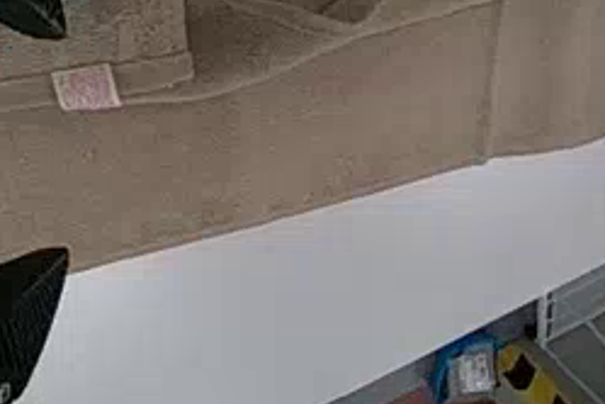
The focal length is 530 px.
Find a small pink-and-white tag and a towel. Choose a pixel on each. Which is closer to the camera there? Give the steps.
Small pink-and-white tag: pixel (86, 86), depth ≈ 30.7 cm
Towel: pixel (292, 76), depth ≈ 34.4 cm
Depths: 30.7 < 34.4
Closer: small pink-and-white tag
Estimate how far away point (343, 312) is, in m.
0.471
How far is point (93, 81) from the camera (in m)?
0.307
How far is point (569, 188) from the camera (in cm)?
48.8
